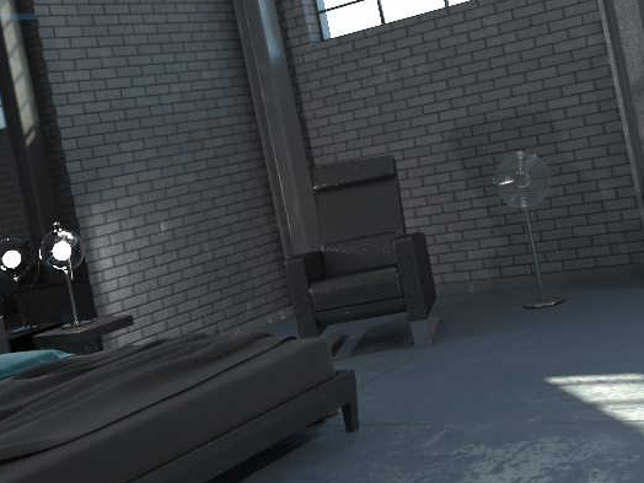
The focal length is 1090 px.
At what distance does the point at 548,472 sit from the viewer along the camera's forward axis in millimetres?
3723

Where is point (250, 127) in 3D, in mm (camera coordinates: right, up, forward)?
(-551, 877, 8311)

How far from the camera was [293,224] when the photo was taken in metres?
8.35

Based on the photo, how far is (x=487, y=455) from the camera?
404cm

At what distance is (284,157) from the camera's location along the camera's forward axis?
828cm

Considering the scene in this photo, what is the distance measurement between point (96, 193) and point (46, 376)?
7.90ft

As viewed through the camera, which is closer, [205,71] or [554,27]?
[554,27]

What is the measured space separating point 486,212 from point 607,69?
133 centimetres

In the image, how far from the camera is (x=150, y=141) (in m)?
7.44

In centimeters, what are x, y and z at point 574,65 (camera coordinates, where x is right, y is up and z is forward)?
(165, 115, 706)

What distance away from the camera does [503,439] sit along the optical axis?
4192 mm

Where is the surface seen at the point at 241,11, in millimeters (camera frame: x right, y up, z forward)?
(-614, 1752, 8207)

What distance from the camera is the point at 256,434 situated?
4181mm

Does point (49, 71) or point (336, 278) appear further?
point (49, 71)

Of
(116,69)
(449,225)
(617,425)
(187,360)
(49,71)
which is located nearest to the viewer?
(617,425)

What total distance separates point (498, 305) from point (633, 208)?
107 cm

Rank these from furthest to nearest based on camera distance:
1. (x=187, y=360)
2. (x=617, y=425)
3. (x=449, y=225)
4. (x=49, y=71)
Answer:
(x=449, y=225), (x=49, y=71), (x=187, y=360), (x=617, y=425)

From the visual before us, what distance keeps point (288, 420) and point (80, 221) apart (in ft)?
9.84

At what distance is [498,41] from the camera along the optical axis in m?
7.33

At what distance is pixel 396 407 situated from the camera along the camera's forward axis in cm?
500

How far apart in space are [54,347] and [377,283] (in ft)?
6.11

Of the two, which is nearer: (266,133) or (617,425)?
(617,425)

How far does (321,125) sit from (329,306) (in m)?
2.38
